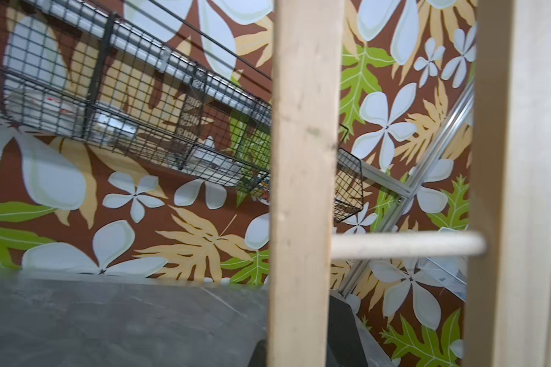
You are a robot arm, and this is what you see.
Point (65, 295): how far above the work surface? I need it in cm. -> 0.0 cm
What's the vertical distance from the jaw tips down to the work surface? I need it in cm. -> 34.1 cm
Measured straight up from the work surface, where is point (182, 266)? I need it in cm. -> 1.8 cm
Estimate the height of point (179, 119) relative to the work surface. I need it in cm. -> 31.0 cm
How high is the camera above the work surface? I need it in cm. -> 40.9 cm
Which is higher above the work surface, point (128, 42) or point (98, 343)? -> point (128, 42)
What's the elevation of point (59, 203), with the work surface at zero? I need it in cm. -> 11.4 cm
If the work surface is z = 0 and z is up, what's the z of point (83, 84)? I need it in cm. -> 30.4 cm
